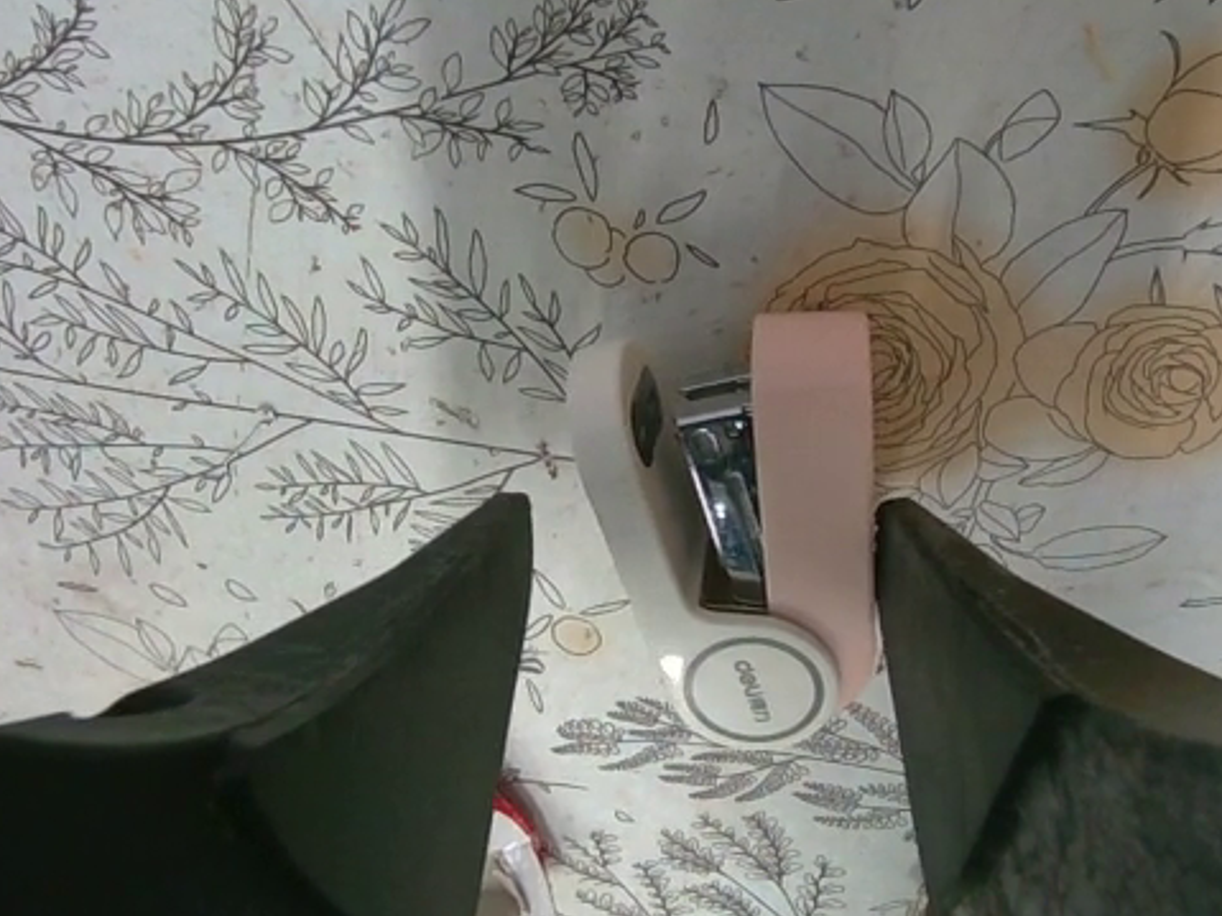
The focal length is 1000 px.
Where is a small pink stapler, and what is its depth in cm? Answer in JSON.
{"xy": [728, 488], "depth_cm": 13.8}
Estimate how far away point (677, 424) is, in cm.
14.0
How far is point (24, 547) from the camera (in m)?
0.190
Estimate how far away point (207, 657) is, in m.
0.198
